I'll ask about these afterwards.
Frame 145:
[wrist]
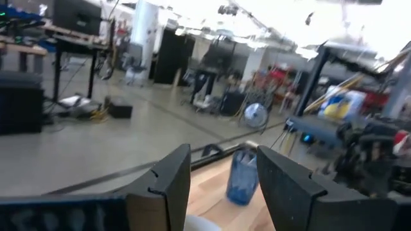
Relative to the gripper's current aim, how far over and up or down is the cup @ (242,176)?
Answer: right 6.7 cm, down 22.3 cm
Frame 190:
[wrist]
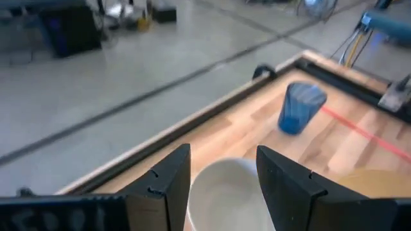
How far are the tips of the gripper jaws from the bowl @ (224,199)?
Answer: roughly 29.3 cm
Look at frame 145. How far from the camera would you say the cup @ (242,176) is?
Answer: roughly 45.8 cm
